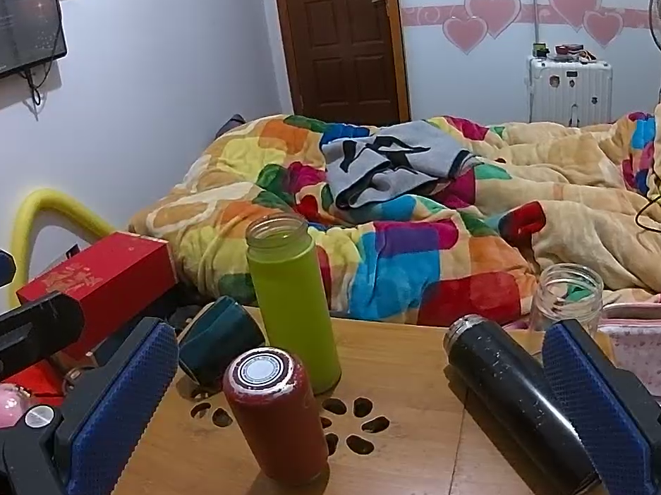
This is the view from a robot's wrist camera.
If the green bottle at <281, 251> and the pink pouch were packed into a tray keeping their left-to-right order from the photo, which end would the pink pouch go in, left or right?
(1) right (2) left
Answer: (1)
If the pink pouch must leave the photo by the nearest side, which way does it travel, right or left?
(1) right (2) left
Answer: (1)
